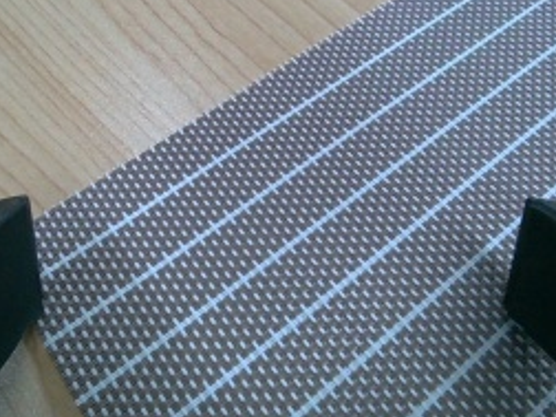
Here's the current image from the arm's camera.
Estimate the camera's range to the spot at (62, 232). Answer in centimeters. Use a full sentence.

Relative to the camera, the spot at (62, 232) sits at a depth of 9.9 centimeters.

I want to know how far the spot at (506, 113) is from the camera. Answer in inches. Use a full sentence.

The spot at (506, 113) lies at roughly 4.8 inches from the camera.

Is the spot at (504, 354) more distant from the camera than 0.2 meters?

No.

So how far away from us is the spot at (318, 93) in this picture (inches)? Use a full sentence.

The range from the camera to the spot at (318, 93) is 4.7 inches.

